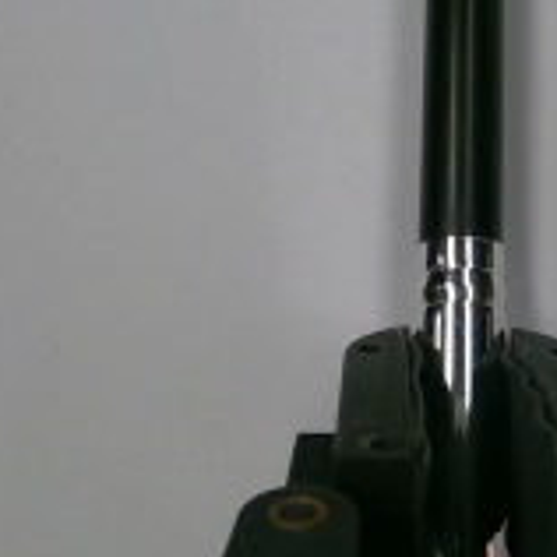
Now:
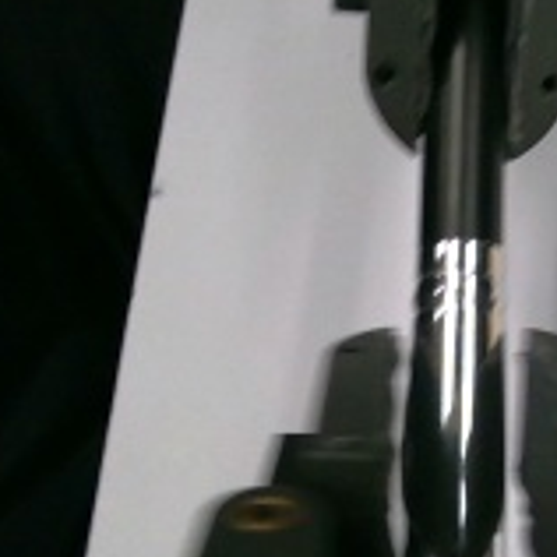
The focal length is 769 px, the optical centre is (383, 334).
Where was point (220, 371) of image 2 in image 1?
out of view
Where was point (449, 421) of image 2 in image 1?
moved
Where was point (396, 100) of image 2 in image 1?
moved
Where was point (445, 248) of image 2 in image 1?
moved
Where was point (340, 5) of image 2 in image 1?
moved
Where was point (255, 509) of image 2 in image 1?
on the gripper
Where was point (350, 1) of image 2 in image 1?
moved
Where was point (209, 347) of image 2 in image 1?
out of view
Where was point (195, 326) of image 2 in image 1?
out of view
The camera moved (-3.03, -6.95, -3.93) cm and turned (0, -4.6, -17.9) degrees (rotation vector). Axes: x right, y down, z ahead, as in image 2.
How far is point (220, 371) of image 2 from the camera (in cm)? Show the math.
Match in image 1: out of view, so can't triangulate
Depth by eye ≈ 17.8 cm
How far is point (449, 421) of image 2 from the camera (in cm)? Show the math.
Match in image 1: it moved, so can't triangulate
Depth by eye ≈ 8.7 cm
